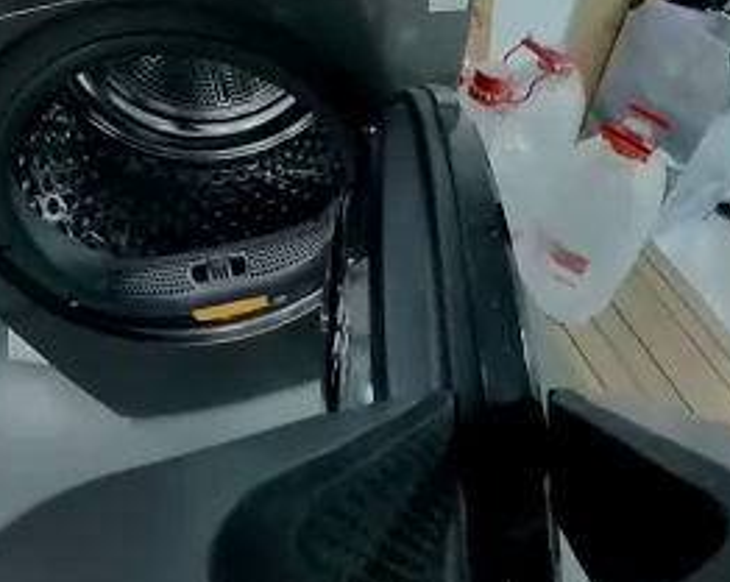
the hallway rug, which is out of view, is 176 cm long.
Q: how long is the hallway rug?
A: 176 cm
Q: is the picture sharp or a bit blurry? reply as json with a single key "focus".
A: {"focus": "a bit blurry"}
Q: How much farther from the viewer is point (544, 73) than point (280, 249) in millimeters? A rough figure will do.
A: about 212 mm
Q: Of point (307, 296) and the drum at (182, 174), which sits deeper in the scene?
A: the drum at (182, 174)
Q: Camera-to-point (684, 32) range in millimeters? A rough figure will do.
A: about 836 mm
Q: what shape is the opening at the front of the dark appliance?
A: round
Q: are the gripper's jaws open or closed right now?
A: open, with a gap between them
